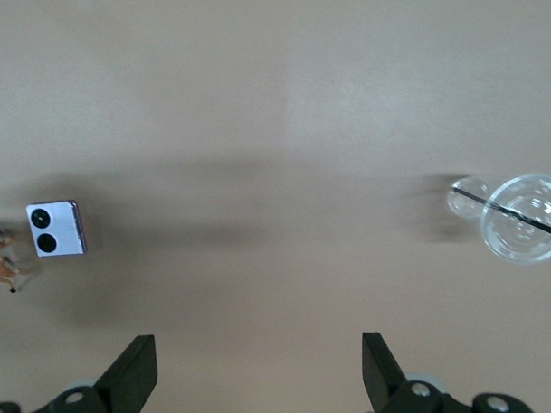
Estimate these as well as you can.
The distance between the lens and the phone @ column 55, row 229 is 54 cm.
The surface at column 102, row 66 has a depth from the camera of 50 cm.
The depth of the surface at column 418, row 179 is 50 cm.
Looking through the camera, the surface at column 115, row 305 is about 58 cm away.
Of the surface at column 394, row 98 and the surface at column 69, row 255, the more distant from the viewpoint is the surface at column 69, row 255.
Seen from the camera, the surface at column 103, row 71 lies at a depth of 51 cm.
